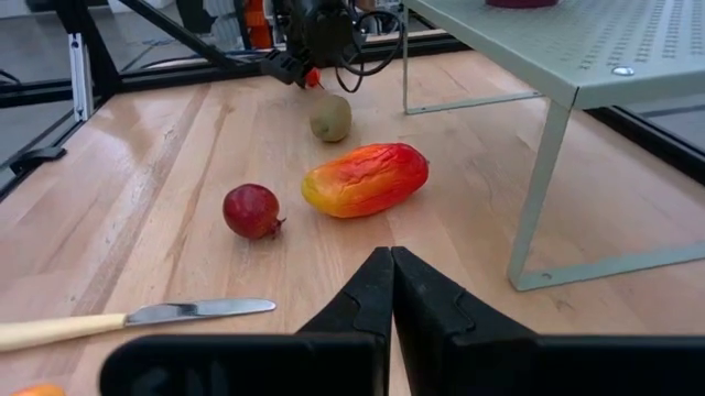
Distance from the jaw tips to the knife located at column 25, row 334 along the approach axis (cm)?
approx. 10.4 centimetres
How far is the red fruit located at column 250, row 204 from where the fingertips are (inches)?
approx. 8.7 inches
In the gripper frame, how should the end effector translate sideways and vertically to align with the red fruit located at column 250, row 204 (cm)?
left 10.1 centimetres, then down 5.6 centimetres
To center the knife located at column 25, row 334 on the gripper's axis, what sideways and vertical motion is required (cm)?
left 24.6 centimetres, then down 12.4 centimetres
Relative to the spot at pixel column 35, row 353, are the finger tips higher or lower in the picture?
higher
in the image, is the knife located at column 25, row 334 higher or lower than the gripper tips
lower
